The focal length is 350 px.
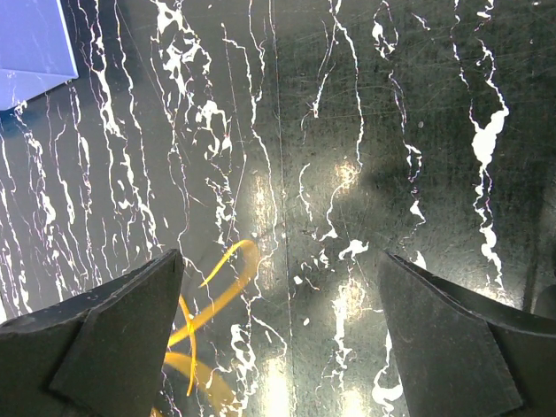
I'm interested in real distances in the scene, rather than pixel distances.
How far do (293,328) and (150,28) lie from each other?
0.27 metres

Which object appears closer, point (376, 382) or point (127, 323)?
point (127, 323)

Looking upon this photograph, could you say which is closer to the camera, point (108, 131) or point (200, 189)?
point (200, 189)

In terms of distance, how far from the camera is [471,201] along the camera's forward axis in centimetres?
18.9

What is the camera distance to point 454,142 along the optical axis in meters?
0.19

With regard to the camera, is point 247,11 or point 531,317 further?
point 247,11

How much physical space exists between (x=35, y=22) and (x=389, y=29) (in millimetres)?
359

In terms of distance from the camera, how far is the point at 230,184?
0.904 feet

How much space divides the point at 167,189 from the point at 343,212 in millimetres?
168

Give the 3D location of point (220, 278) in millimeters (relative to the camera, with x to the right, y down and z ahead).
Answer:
(-51, 62, 306)

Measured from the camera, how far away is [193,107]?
0.917 feet

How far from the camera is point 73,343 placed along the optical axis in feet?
0.23

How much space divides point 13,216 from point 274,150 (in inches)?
18.17

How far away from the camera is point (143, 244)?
353mm

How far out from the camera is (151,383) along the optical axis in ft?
0.37

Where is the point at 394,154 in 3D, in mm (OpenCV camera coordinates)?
(69, -32, 205)

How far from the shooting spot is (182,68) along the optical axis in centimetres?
27.6
